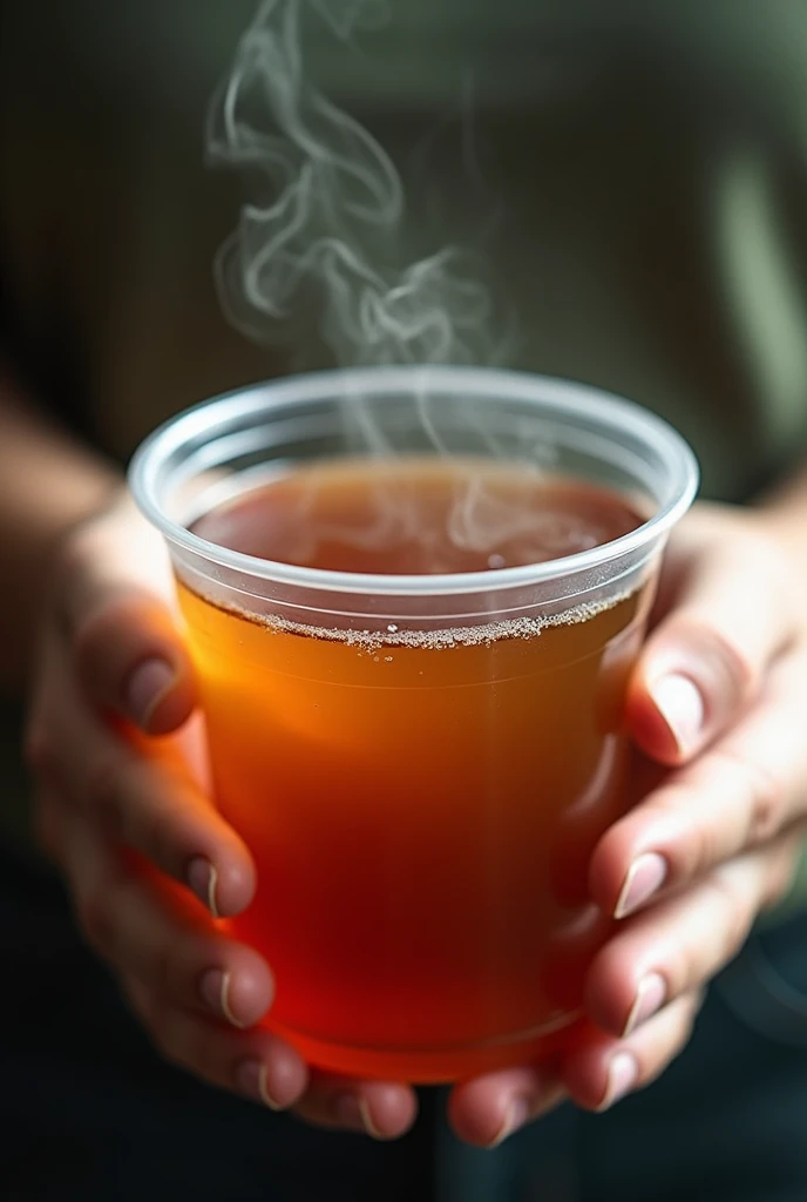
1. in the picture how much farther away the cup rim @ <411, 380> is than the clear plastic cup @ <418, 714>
68 millimeters
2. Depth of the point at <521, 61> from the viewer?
413 millimeters
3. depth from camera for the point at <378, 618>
305 millimeters
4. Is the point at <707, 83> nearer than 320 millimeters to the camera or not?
no
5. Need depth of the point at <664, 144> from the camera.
421 millimeters
